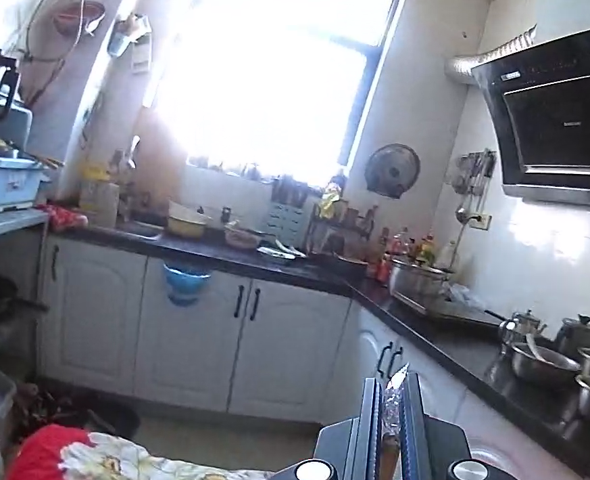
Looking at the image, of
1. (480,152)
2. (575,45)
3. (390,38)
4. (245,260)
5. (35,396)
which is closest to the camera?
(575,45)

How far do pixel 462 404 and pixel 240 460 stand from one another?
0.944 meters

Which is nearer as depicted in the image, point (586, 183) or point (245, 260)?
point (586, 183)

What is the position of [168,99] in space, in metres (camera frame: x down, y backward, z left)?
(-0.736, -2.045, 0.684)

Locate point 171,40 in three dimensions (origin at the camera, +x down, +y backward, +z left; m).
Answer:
(-1.042, -1.957, 0.685)

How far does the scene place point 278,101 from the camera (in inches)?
85.35

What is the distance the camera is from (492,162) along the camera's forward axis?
1.860m

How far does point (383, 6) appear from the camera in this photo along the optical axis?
2.242 meters

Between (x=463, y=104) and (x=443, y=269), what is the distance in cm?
112.5

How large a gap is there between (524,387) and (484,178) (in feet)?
4.431

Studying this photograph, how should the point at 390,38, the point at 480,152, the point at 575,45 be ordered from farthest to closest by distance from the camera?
the point at 390,38
the point at 480,152
the point at 575,45

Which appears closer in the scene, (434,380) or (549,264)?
(434,380)

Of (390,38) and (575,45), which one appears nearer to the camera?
(575,45)

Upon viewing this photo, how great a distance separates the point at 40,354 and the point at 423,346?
1.450m

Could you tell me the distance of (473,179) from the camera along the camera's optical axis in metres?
1.971

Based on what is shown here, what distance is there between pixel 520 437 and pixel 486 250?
48.46 inches

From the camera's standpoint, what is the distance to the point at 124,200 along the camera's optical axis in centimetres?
184.6

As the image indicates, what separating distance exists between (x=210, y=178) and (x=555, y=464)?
189.7 centimetres

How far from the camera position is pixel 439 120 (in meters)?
2.238

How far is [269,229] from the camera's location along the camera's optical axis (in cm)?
212.4

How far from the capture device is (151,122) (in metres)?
1.968

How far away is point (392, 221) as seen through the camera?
2.218 m

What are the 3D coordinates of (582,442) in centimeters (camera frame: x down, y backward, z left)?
(33.9, -52.1, -47.9)
